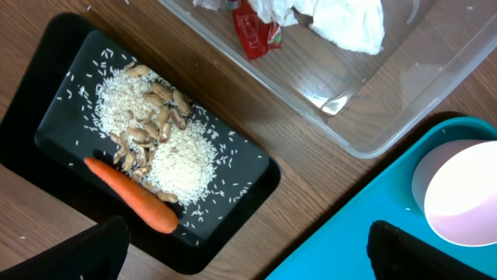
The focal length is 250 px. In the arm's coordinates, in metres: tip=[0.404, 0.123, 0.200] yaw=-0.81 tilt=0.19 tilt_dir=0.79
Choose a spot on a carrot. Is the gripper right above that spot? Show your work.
Carrot: at (158, 215)
Spot straight below the gripper: (249, 123)
Gap right in the picture: about -0.110 m
Gap up in the picture: about -0.110 m
Picture right, in the arm's axes = (cos(yaw), sin(yaw)) = (cos(-0.81), sin(-0.81)) = (0.689, -0.724)
Picture up, in the arm's axes = (-sin(yaw), cos(yaw)) = (0.724, 0.689)
Move = gap right * picture right + gap up * picture up = -0.110 * (0.689, -0.724) + (-0.110) * (0.724, 0.689) = (-0.155, 0.004) m
New position = tip + move = (0.404, 0.123) + (-0.155, 0.004) = (0.249, 0.127) m
Length of the move = sqrt((-0.155)^2 + 0.004^2) = 0.155 m
Lined up (within 0.02 m)? 0.155 >= 0.02, so no
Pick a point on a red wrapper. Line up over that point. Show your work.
Red wrapper: at (259, 35)
Spot straight below the gripper: (249, 123)
Gap right in the picture: about 0.008 m
Gap up in the picture: about 0.091 m
Picture right, in the arm's axes = (cos(yaw), sin(yaw)) = (cos(-0.81), sin(-0.81)) = (0.689, -0.724)
Picture up, in the arm's axes = (-sin(yaw), cos(yaw)) = (0.724, 0.689)
Move = gap right * picture right + gap up * picture up = 0.008 * (0.689, -0.724) + 0.091 * (0.724, 0.689) = (0.071, 0.057) m
New position = tip + move = (0.404, 0.123) + (0.071, 0.057) = (0.475, 0.180) m
Length of the move = sqrt(0.071^2 + 0.057^2) = 0.091 m
Already lined up (within 0.02 m)? 0.091 >= 0.02, so no
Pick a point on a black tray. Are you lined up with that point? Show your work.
Black tray: at (39, 159)
Spot straight below the gripper: (249, 123)
Gap right in the picture: about -0.251 m
Gap up in the picture: about -0.044 m
Picture right, in the arm's axes = (cos(yaw), sin(yaw)) = (cos(-0.81), sin(-0.81)) = (0.689, -0.724)
Picture up, in the arm's axes = (-sin(yaw), cos(yaw)) = (0.724, 0.689)
Move = gap right * picture right + gap up * picture up = -0.251 * (0.689, -0.724) + (-0.044) * (0.724, 0.689) = (-0.205, 0.151) m
New position = tip + move = (0.404, 0.123) + (-0.205, 0.151) = (0.199, 0.274) m
Length of the move = sqrt((-0.205)^2 + 0.151^2) = 0.255 m
Lined up (within 0.02 m)? 0.255 >= 0.02, so no
